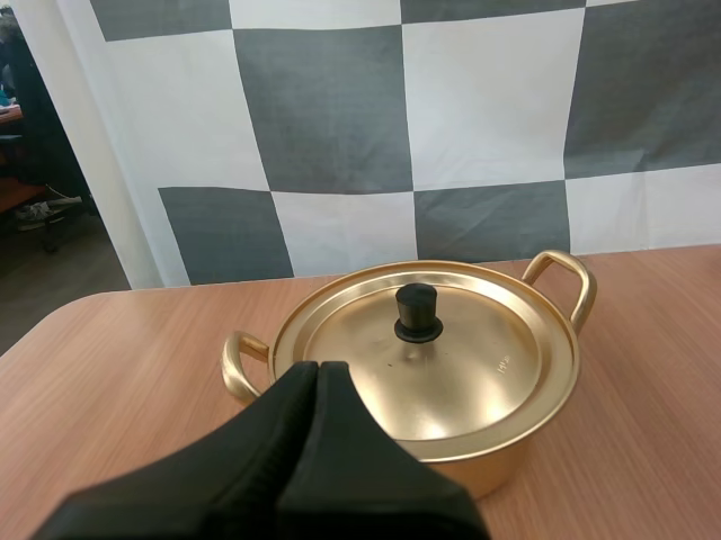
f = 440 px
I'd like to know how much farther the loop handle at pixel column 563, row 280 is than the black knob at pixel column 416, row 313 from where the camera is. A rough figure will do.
18 centimeters
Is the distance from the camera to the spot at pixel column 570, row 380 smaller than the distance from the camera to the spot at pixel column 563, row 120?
yep
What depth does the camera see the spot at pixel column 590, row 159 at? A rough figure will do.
44 centimeters
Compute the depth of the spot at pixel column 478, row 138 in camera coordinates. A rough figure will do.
43 centimeters
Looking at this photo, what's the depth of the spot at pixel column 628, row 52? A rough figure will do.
38 centimeters
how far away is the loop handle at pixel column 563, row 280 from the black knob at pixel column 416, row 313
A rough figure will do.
24 centimeters
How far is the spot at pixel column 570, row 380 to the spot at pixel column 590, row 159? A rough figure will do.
31 centimeters
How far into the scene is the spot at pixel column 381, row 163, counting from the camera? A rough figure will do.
44 centimeters
